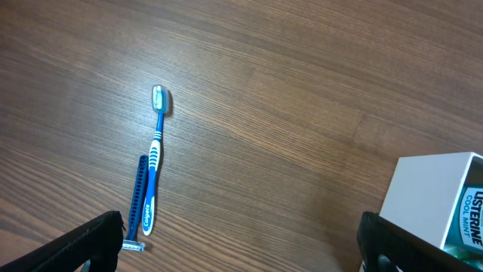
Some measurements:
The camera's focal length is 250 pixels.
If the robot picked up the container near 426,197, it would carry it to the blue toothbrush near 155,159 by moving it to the left in the frame.
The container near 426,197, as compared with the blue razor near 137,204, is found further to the right in the image.
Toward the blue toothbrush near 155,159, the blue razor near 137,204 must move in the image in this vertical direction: up.
